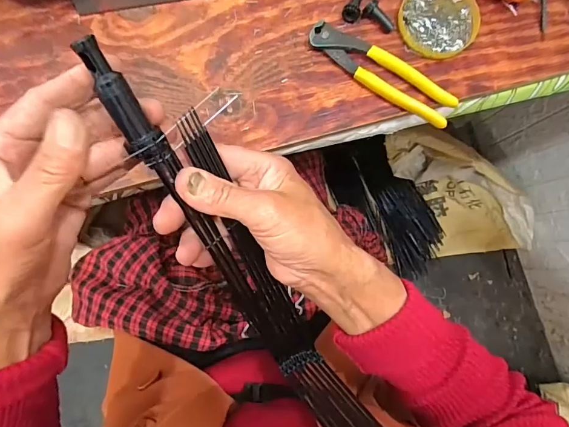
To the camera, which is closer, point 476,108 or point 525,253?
point 476,108

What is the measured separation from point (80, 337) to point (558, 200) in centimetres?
124.2

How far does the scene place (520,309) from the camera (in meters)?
1.17

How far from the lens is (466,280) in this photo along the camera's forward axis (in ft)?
3.85

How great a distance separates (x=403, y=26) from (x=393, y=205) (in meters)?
0.77

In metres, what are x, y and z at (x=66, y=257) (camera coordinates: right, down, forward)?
(-0.138, 0.028, 0.239)

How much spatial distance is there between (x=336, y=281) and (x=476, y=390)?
0.455 ft

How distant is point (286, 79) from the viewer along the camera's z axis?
1.298 feet

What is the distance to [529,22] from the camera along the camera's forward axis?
426mm

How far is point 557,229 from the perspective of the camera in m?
1.01

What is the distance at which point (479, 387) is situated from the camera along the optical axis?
0.28 m

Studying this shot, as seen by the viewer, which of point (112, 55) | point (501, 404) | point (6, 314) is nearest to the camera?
point (6, 314)

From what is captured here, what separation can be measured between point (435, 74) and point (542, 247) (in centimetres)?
91.0

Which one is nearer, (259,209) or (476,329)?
(259,209)

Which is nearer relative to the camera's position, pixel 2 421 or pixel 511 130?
pixel 2 421

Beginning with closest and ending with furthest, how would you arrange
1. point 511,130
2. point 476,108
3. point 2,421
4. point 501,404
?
1. point 2,421
2. point 501,404
3. point 476,108
4. point 511,130

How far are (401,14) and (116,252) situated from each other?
44.7 cm

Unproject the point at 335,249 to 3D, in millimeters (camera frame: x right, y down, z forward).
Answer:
(32, 23, 242)

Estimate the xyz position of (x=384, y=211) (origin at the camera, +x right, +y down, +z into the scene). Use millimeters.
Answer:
(295, -5, 1137)

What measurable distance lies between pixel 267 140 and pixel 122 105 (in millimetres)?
188

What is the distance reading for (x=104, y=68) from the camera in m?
0.20

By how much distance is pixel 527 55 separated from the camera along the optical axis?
0.42 meters

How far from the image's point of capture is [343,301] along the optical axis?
10.43 inches
